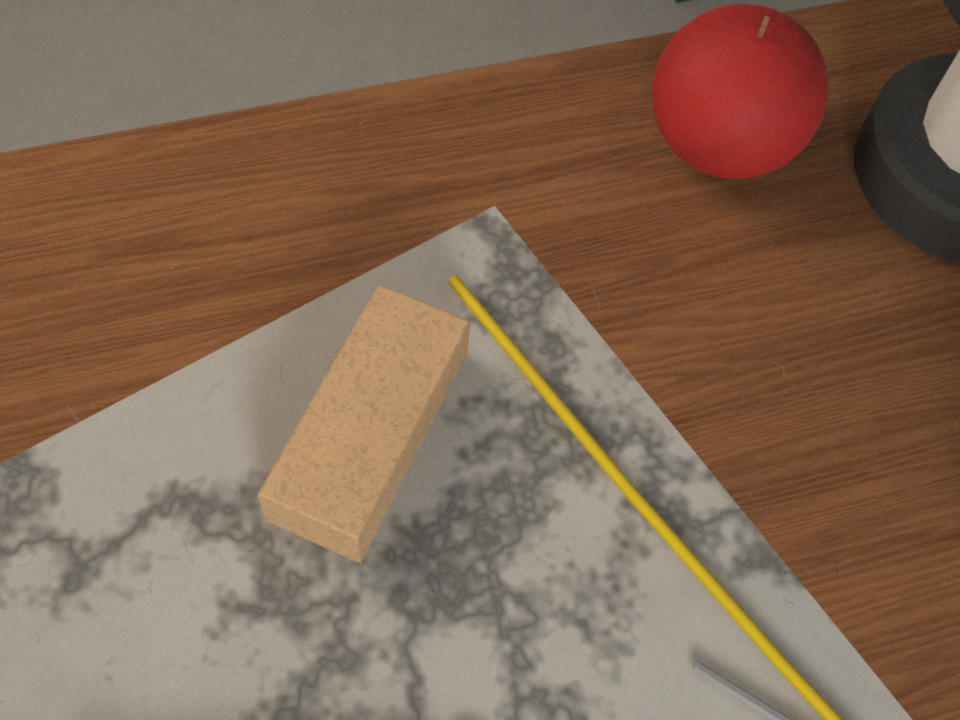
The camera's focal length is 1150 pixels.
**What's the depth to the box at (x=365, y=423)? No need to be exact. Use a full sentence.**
The box at (x=365, y=423) is at a depth of 46 cm.

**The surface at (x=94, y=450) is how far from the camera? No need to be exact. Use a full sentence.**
The surface at (x=94, y=450) is at a depth of 48 cm.

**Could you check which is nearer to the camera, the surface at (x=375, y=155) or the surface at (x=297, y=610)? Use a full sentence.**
Between the surface at (x=297, y=610) and the surface at (x=375, y=155), the nearer to the camera turns out to be the surface at (x=297, y=610).

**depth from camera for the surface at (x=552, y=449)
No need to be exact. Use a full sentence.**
From the look of it, the surface at (x=552, y=449) is 49 cm from the camera.

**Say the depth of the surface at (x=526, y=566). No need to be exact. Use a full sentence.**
In this image, the depth of the surface at (x=526, y=566) is roughly 46 cm.

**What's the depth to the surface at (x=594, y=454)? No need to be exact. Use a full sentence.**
The z-distance from the camera to the surface at (x=594, y=454) is 48 cm.

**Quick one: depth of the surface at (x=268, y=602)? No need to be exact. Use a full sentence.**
The surface at (x=268, y=602) appears at a camera distance of 45 cm.

